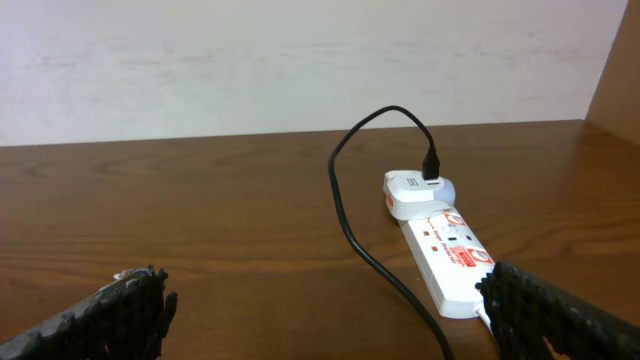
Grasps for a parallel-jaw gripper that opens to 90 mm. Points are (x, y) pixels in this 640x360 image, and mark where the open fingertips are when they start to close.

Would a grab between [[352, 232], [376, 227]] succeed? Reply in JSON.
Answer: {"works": false, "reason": "misses"}

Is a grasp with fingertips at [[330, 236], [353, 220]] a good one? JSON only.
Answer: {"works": true}

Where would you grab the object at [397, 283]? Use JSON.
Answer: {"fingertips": [[334, 244], [359, 238]]}

